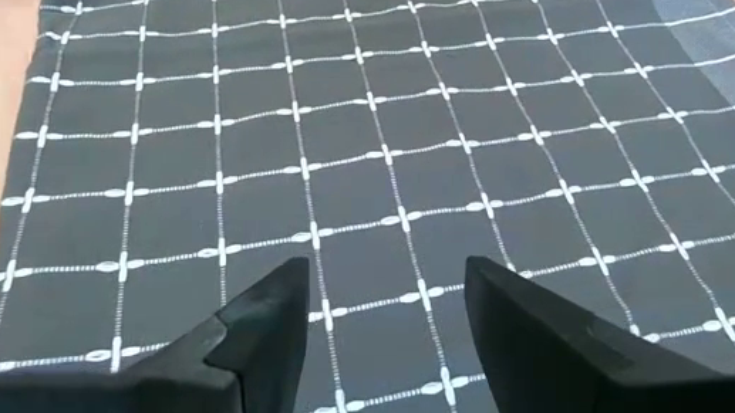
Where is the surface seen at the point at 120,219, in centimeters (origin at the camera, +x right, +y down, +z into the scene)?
(-9.5, 0.5, 17.1)

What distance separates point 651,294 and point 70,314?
0.205 m

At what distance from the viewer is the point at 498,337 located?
0.090 m

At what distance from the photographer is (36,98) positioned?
0.201 metres

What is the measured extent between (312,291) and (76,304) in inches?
3.19

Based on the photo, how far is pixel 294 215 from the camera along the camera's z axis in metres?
0.178

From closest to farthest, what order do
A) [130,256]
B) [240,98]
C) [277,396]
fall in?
[277,396], [130,256], [240,98]

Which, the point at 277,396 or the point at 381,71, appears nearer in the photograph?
the point at 277,396

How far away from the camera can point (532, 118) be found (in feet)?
0.698

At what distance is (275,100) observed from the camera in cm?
20.9

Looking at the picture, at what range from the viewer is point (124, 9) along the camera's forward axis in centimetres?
23.8

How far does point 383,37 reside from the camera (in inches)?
9.33

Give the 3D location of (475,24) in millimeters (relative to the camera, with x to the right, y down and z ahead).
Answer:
(57, -97, 247)

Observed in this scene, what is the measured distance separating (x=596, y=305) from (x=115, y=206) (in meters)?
0.183

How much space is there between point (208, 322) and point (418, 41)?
0.663 feet

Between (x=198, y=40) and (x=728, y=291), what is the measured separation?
9.94 inches

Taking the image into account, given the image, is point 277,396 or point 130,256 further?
point 130,256

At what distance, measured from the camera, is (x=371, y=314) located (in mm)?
159

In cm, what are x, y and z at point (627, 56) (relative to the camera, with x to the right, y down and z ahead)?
(13.4, -7.8, 24.1)

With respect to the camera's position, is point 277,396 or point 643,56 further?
point 643,56

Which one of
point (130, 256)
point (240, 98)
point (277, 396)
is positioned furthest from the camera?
point (240, 98)

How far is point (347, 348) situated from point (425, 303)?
3.2 cm

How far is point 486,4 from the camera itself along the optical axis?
0.257 metres
